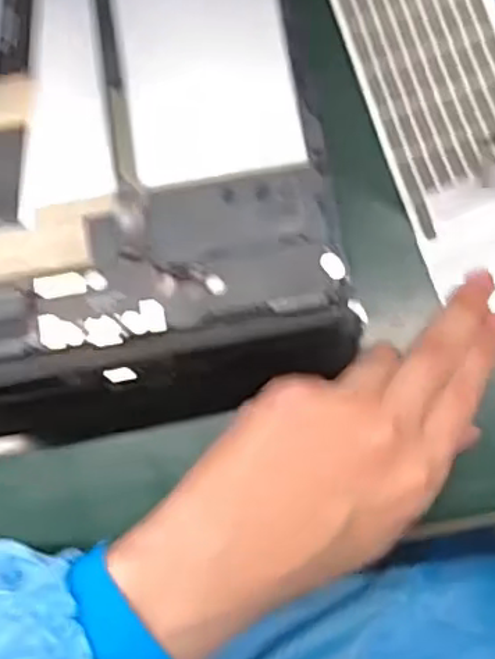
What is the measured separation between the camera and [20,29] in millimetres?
267

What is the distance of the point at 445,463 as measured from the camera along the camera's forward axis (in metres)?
0.288

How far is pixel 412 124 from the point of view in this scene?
0.349m

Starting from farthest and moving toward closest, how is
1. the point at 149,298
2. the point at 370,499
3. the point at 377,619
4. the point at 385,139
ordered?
the point at 377,619 > the point at 385,139 > the point at 370,499 > the point at 149,298

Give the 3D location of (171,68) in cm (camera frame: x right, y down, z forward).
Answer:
(-2.3, -8.3, 26.0)

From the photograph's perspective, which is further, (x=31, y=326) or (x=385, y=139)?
(x=385, y=139)

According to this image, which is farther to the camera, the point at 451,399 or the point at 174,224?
the point at 451,399

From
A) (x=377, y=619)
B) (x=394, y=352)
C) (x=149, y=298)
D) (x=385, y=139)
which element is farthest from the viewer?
(x=377, y=619)

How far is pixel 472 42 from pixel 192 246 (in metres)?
0.189

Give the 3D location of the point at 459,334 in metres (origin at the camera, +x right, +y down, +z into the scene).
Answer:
(0.083, 0.002, 0.307)

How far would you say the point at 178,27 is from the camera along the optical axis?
26.3 cm

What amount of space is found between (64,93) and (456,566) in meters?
0.350

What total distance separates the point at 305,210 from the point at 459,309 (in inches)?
3.87

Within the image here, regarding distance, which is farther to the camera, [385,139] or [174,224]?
[385,139]

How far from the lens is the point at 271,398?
0.284 m

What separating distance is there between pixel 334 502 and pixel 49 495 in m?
0.125

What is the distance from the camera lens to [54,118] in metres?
0.261

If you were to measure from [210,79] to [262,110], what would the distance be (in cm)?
2.0

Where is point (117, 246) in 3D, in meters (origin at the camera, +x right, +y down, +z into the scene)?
(-0.039, -0.025, 0.248)

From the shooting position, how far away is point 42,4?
267 mm

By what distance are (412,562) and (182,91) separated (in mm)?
320

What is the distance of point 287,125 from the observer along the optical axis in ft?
0.822

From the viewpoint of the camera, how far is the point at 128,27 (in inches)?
10.40
